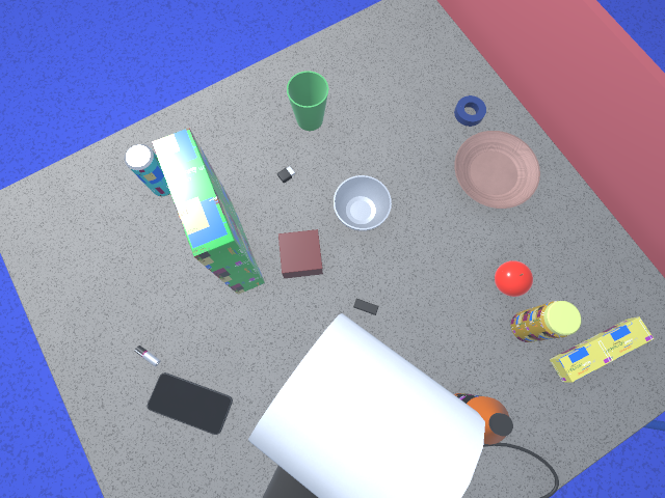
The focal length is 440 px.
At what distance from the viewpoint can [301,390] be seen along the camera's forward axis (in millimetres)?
193

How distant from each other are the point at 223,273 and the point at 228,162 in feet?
1.100

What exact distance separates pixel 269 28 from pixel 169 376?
1693mm

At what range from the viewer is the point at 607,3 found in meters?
2.043

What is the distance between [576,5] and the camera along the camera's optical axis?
0.787 meters

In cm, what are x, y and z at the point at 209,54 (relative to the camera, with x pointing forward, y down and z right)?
(195.5, -85.7, -54.1)

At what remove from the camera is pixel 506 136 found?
0.952 meters

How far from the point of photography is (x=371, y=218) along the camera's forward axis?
918 mm

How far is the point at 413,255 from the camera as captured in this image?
902mm

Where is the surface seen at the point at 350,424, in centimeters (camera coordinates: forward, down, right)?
(18.9, 7.5, 0.8)

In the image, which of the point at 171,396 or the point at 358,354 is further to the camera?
the point at 171,396

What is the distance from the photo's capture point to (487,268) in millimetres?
896

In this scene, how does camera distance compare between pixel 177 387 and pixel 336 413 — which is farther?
pixel 177 387

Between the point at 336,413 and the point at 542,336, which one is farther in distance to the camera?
the point at 542,336

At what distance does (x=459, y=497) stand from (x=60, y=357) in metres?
0.879

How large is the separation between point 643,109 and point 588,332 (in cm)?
41.8

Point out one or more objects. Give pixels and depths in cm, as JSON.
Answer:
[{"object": "bowl", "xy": [362, 202], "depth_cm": 92.8}, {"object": "can", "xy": [147, 168], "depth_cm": 81.3}, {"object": "plate", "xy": [497, 169], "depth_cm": 95.0}]

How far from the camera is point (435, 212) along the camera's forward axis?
0.928 metres
